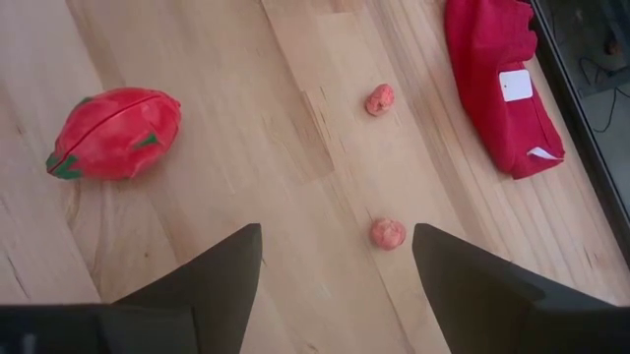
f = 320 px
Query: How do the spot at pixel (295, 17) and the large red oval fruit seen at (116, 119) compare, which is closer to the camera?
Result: large red oval fruit seen at (116, 119)
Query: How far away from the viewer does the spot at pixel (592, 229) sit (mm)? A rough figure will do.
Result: 436
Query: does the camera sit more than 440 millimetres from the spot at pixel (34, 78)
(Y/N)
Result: N
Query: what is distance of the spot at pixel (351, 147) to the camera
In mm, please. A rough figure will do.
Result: 286
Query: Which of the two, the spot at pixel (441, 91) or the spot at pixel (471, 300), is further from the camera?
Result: spot at pixel (441, 91)
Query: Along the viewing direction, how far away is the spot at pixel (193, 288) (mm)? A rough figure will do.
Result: 63
